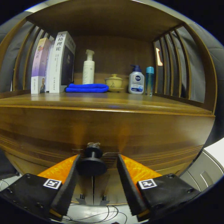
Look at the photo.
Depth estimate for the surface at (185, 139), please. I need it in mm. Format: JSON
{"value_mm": 155}
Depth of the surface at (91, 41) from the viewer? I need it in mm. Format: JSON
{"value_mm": 387}
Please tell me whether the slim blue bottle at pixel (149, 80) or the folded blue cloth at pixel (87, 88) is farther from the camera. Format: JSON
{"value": "slim blue bottle"}
